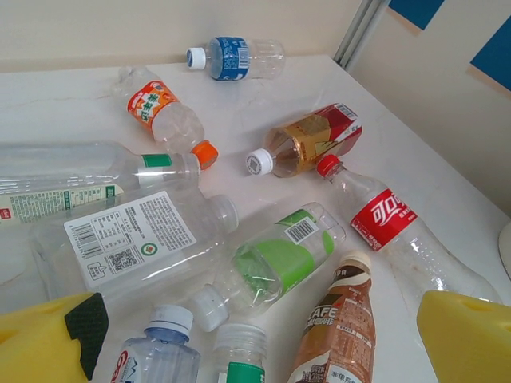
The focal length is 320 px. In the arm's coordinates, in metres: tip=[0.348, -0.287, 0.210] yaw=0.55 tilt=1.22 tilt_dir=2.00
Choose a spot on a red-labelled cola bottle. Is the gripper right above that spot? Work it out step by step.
Red-labelled cola bottle: at (387, 219)
Spot straight below the gripper: below the image
Error right in the image ≈ 0.189 m
Error up in the image ≈ 0.172 m
Image right, in the arm's axes = (cos(yaw), sin(yaw)) = (cos(0.55), sin(0.55)) = (0.853, 0.523)
Image up, in the arm's axes = (-sin(yaw), cos(yaw)) = (-0.523, 0.853)
Move = error right * image right + error up * image up = 0.189 * (0.853, 0.523) + 0.172 * (-0.523, 0.853) = (0.071, 0.246) m
Target = tip + move = (0.348, -0.287) + (0.071, 0.246) = (0.419, -0.041) m
Length of the move = sqrt(0.071^2 + 0.246^2) = 0.256 m
Lined up (within 0.02 m)? 0.256 >= 0.02, so no
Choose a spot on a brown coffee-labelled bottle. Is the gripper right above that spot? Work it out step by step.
Brown coffee-labelled bottle: at (339, 339)
Spot straight below the gripper: below the image
Error right in the image ≈ 0.104 m
Error up in the image ≈ 0.040 m
Image right, in the arm's axes = (cos(yaw), sin(yaw)) = (cos(0.55), sin(0.55)) = (0.853, 0.523)
Image up, in the arm's axes = (-sin(yaw), cos(yaw)) = (-0.523, 0.853)
Move = error right * image right + error up * image up = 0.104 * (0.853, 0.523) + 0.040 * (-0.523, 0.853) = (0.068, 0.089) m
Target = tip + move = (0.348, -0.287) + (0.068, 0.089) = (0.416, -0.198) m
Length of the move = sqrt(0.068^2 + 0.089^2) = 0.112 m
Lined up (within 0.02 m)? 0.112 >= 0.02, so no
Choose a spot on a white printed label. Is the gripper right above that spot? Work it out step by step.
White printed label: at (132, 239)
Spot straight below the gripper: below the image
Error right in the image ≈ -0.062 m
Error up in the image ≈ 0.101 m
Image right, in the arm's axes = (cos(yaw), sin(yaw)) = (cos(0.55), sin(0.55)) = (0.853, 0.523)
Image up, in the arm's axes = (-sin(yaw), cos(yaw)) = (-0.523, 0.853)
Move = error right * image right + error up * image up = -0.062 * (0.853, 0.523) + 0.101 * (-0.523, 0.853) = (-0.106, 0.054) m
Target = tip + move = (0.348, -0.287) + (-0.106, 0.054) = (0.242, -0.233) m
Length of the move = sqrt((-0.106)^2 + 0.054^2) = 0.119 m
Lined up (within 0.02 m)? 0.119 >= 0.02, so no
